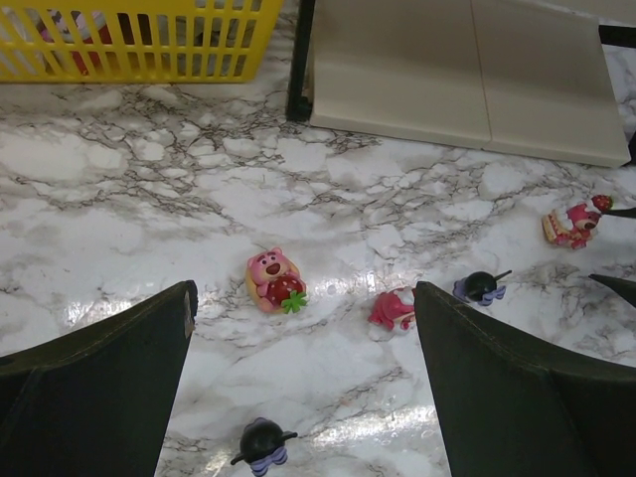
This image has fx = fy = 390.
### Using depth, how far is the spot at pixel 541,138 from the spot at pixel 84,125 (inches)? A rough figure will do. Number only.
21

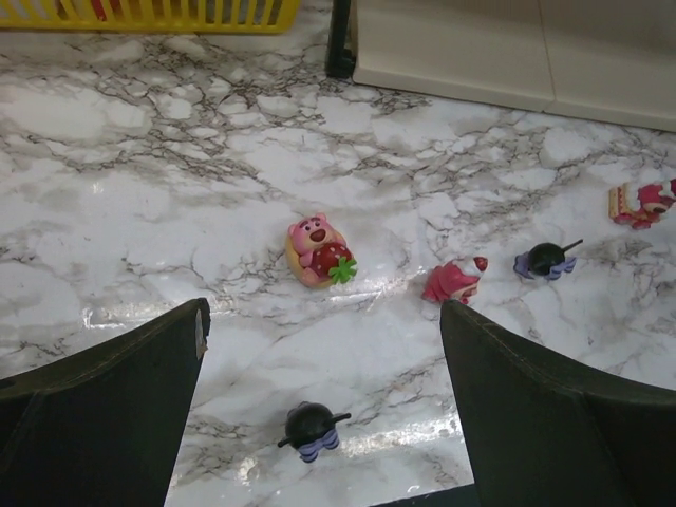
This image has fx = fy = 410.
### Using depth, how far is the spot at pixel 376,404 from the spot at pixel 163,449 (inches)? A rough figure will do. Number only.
11

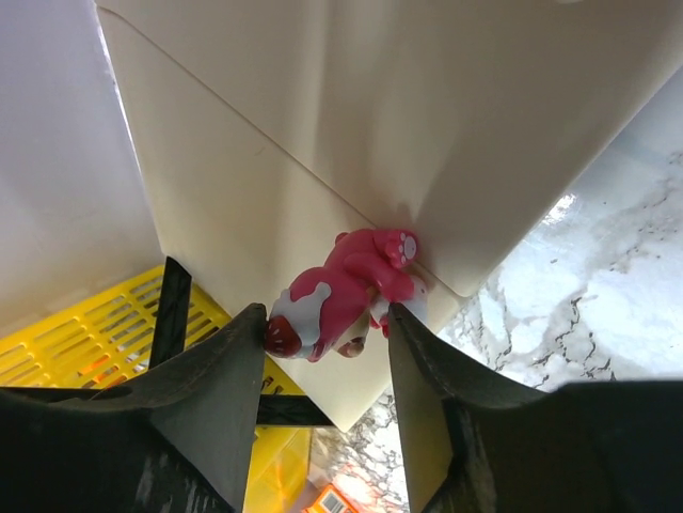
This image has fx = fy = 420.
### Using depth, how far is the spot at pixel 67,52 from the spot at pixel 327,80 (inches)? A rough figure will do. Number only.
10

